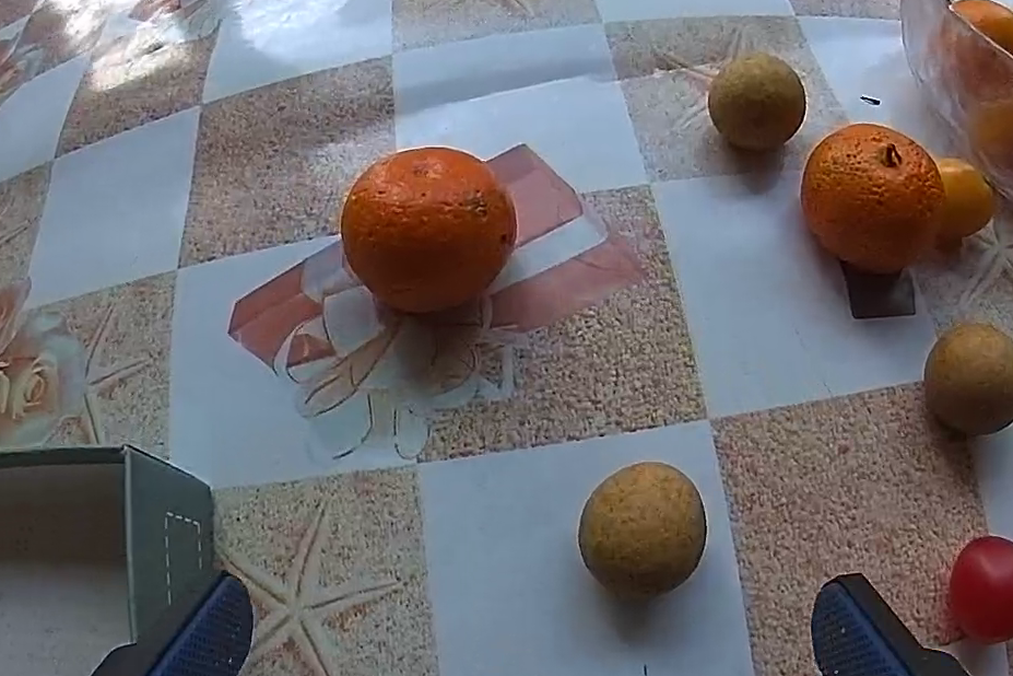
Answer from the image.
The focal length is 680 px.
Q: Give your best guess for how wide the round tan rough-skinned fruit at <645, 524> is.
a. 51 millimeters
b. 25 millimeters
A: b
Q: I want to know how far the round tan rough-skinned fruit at <645, 524> is from the camera.
a. 247 millimeters
b. 121 millimeters
A: b
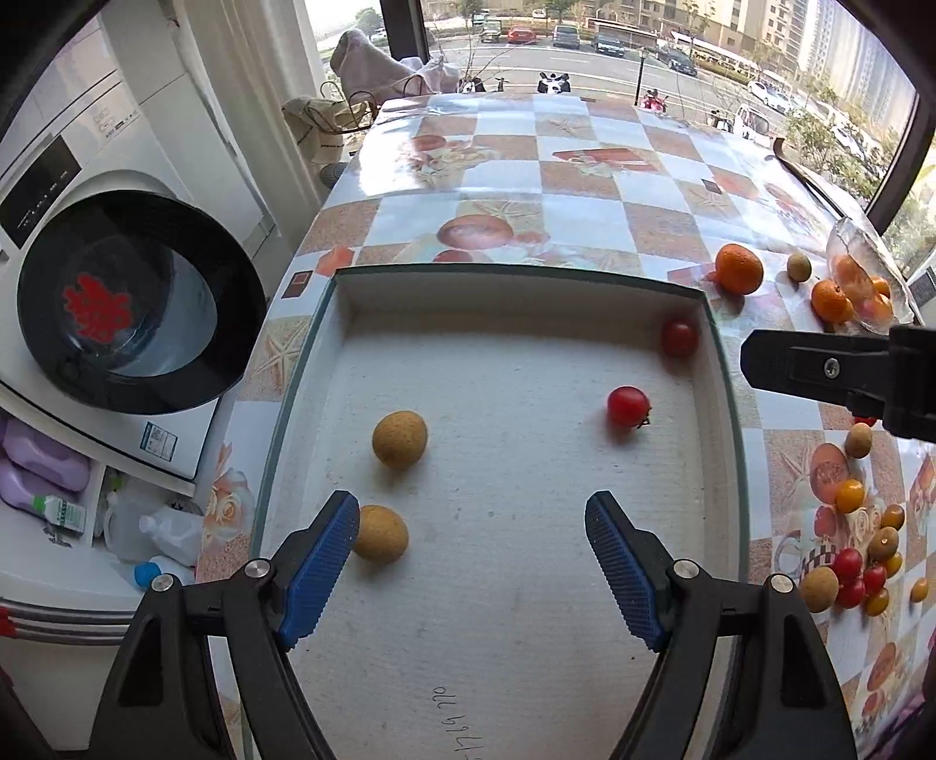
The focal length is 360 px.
Q: Give your best guess for how wide the brown round fruit at <401, 437> is.
a. 146 millimeters
b. 46 millimeters
c. 26 millimeters
d. 82 millimeters
A: c
Q: I want to know how far the red cherry tomato at <629, 407> is from the camera.
a. 318 millimeters
b. 76 millimeters
c. 156 millimeters
A: c
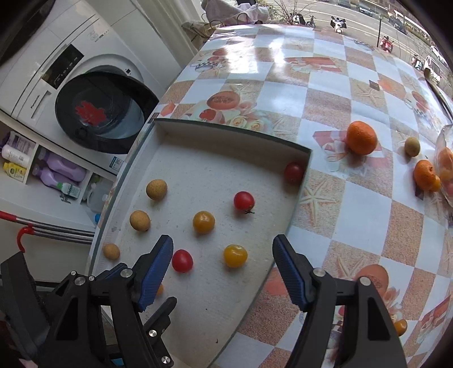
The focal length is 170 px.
Q: Give your best guess for how wide the yellow cherry tomato at <235, 254> is.
a. 22 millimeters
b. 47 millimeters
A: a
Q: I want to know how far the yellow cherry tomato at <235, 254> is from the camera.
a. 148 millimeters
b. 67 millimeters
c. 31 millimeters
A: a
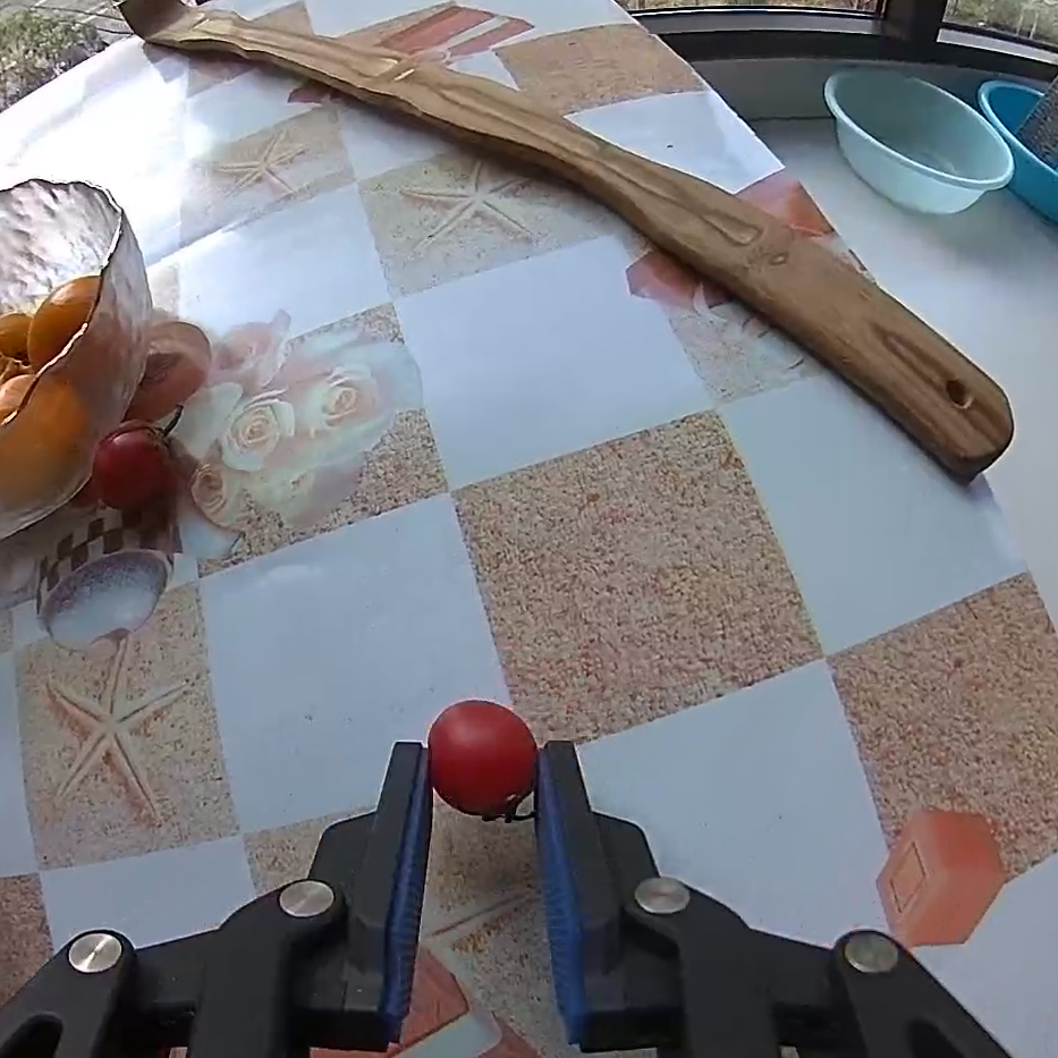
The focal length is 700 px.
Q: Give your best guess for how wide the red cherry tomato at <480, 750> is. Give it in mm.
A: 18 millimeters
Q: I want to know how far the bowl at <907, 136> is from the camera.
a. 864 millimeters
b. 558 millimeters
A: a
